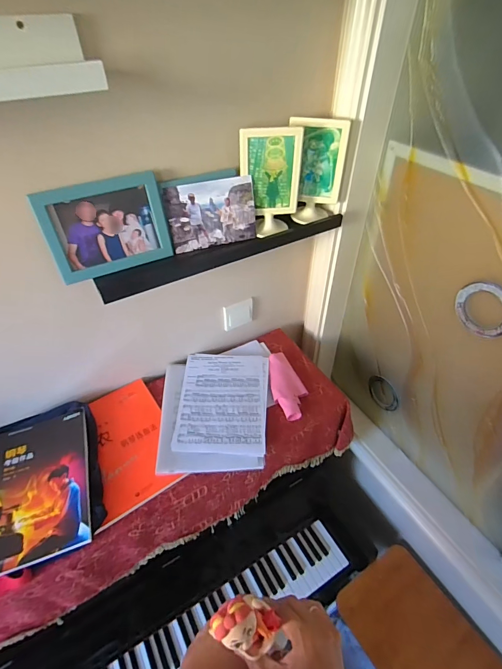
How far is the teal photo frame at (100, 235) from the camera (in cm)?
66.5
